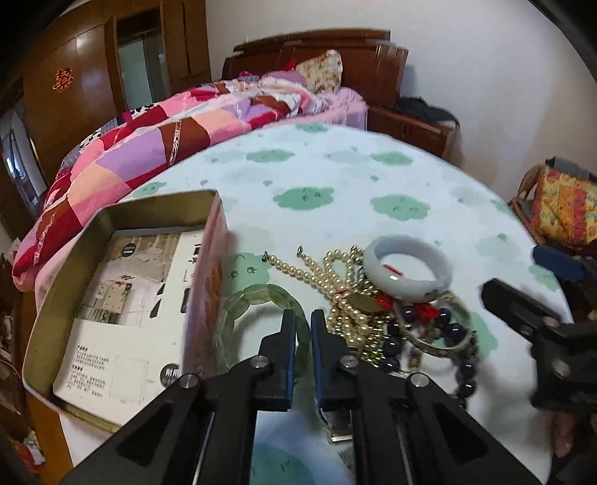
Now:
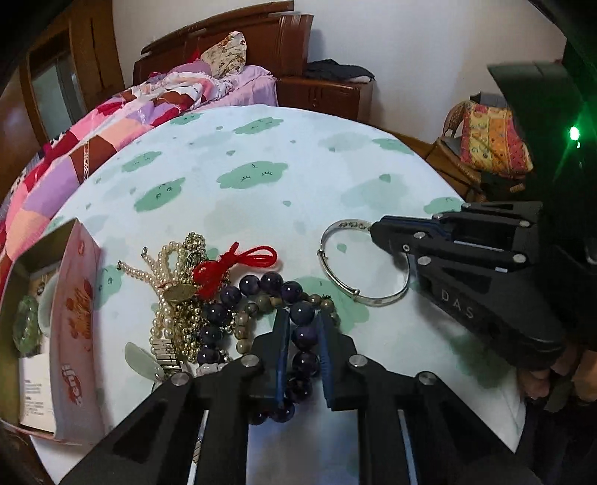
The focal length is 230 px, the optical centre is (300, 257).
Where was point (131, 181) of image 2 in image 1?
[263, 172]
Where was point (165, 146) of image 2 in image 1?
[297, 149]
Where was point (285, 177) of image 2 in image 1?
[430, 217]
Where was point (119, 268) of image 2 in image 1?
[265, 259]
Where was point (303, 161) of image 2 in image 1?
[441, 206]
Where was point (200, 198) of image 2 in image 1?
[356, 214]
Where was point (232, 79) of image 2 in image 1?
[327, 97]
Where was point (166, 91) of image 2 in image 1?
[263, 93]
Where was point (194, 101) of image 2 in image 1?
[291, 110]
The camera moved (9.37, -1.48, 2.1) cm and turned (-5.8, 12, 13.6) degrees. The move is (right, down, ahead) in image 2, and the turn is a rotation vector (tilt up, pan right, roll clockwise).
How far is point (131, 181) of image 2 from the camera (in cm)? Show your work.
In image 1: (263, 172)
Lens distortion: too large to triangulate
Depth by eye ≈ 23.4 cm
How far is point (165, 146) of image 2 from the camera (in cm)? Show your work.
In image 1: (297, 149)
Lens distortion: too large to triangulate
Depth by eye ≈ 27.7 cm
